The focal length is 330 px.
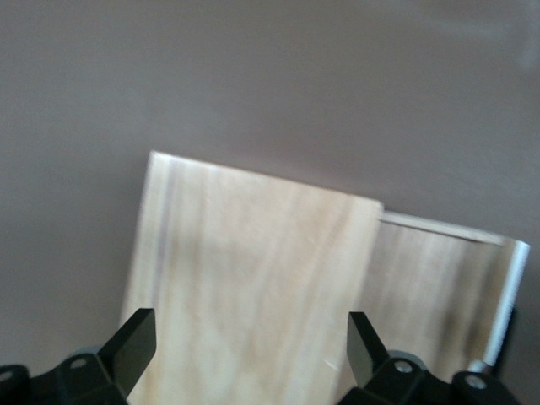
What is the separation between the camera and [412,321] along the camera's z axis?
0.548 metres

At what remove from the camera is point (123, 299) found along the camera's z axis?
2.061 feet

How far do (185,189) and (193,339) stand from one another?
17.6 centimetres

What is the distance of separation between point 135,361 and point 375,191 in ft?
1.578

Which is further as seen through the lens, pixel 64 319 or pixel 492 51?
pixel 64 319

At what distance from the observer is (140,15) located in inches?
23.18

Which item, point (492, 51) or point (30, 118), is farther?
point (30, 118)

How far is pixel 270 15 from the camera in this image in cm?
55.6

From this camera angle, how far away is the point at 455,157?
1.717 feet

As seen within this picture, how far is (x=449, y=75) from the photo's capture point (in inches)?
20.42

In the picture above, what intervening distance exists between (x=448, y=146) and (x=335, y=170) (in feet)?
0.603

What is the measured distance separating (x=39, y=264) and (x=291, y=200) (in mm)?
586

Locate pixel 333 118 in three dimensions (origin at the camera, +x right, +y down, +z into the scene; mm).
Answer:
(103, -147, 550)

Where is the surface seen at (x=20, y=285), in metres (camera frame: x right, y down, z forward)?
(-0.513, 0.162, 0.660)

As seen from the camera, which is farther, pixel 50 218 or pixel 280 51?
pixel 50 218

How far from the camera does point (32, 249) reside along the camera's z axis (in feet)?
2.137

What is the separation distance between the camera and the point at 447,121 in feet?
1.714

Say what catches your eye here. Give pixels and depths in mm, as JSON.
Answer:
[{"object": "wooden cabinet", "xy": [245, 278], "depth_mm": 367}, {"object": "drawer", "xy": [434, 278], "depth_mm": 539}]
